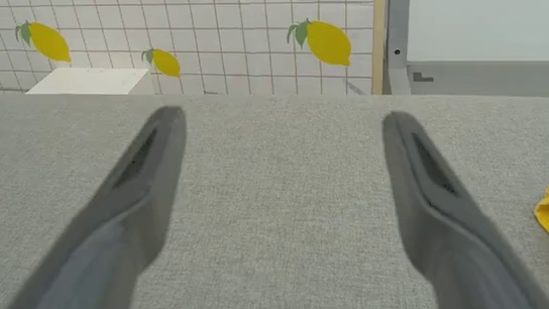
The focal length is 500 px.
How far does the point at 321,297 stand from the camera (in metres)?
0.27

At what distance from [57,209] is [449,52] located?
91.0cm

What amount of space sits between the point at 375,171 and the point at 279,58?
615 mm

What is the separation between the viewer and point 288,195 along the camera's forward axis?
329mm

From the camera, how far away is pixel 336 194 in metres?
0.33

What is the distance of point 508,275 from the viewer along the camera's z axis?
0.07 m

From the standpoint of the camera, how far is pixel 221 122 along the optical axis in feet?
1.37

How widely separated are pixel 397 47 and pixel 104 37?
0.58 m

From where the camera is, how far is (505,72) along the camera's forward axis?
104.5 cm

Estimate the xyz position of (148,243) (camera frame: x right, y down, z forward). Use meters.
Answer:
(-0.022, 0.015, 0.091)

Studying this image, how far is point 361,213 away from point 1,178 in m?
0.26

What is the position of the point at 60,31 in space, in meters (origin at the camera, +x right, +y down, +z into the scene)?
(-0.435, -0.248, 0.986)

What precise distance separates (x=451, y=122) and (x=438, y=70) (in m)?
0.72

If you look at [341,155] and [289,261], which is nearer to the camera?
[289,261]

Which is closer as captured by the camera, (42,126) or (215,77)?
(42,126)

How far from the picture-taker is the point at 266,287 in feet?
0.90

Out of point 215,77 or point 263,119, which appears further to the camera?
point 215,77

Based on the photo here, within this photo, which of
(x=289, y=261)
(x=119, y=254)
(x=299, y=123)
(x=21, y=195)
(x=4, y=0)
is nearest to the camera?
(x=119, y=254)

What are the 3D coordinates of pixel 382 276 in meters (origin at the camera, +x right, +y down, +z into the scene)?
(0.057, 0.063, 0.274)

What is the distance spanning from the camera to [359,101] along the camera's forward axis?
43.9 centimetres

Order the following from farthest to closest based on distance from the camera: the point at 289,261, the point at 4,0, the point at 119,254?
the point at 4,0 > the point at 289,261 > the point at 119,254

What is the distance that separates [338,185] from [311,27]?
59.8 centimetres

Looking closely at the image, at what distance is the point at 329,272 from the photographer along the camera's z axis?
0.28m
